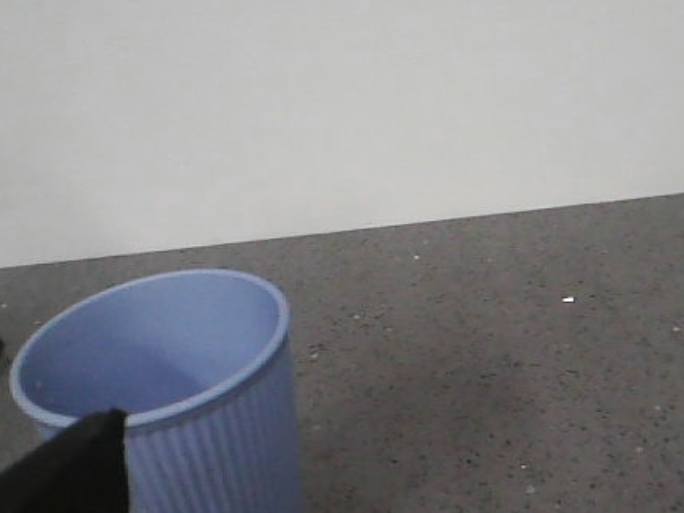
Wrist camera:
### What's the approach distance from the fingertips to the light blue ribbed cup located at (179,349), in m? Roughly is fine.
0.16m.

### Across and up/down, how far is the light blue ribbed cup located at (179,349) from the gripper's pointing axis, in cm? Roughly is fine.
Left: 9cm / down: 6cm.

